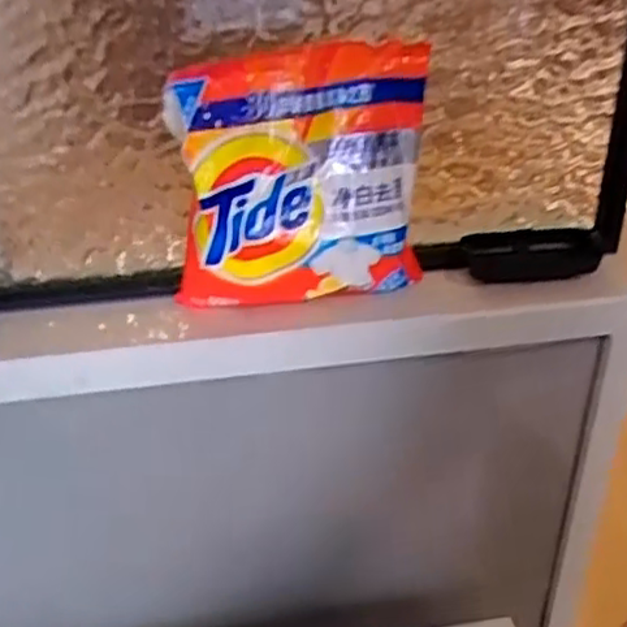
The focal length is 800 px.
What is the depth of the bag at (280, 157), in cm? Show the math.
Edge pixels: (165, 122), (422, 122)
True span ≈ 19.2 cm
Apparent span = 422 − 165 = 257 px
Depth = focal length × true span / apparent span = 800 × 19.2 / 257 = 59.8 cm
